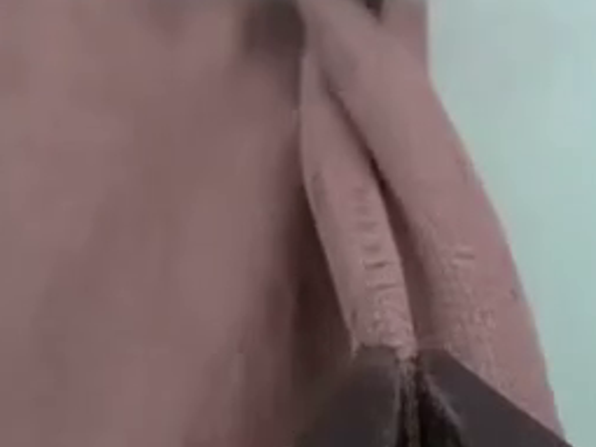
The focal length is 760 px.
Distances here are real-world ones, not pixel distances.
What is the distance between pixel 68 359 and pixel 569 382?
0.417 ft

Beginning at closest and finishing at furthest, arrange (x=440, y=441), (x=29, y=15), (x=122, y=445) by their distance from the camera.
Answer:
(x=440, y=441)
(x=122, y=445)
(x=29, y=15)

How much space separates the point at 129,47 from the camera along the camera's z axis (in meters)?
0.24

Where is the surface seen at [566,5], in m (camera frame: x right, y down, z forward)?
(0.101, -0.081, 0.282)

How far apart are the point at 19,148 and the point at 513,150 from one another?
14.8cm

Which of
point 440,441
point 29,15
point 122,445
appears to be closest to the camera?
point 440,441

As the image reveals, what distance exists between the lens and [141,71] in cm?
23.6

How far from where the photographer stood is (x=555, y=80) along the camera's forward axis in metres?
0.26

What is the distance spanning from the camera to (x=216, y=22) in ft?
0.81

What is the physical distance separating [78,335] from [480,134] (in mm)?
136

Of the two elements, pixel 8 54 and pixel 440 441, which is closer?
pixel 440 441

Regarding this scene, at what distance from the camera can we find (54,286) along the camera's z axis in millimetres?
198

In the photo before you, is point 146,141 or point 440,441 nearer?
point 440,441

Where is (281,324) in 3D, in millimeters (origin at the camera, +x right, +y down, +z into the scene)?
(-4, 26, 198)

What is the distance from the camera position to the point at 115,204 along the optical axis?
0.21m

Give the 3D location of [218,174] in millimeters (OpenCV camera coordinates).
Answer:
(-22, -14, 218)

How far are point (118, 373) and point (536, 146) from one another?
0.14 meters

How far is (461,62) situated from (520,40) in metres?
0.03

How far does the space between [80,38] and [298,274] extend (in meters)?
0.10

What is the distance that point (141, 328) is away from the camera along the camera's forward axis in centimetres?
19.3

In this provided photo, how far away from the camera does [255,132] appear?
0.23 meters

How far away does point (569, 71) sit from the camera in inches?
10.28

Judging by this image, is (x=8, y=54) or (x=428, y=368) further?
(x=8, y=54)
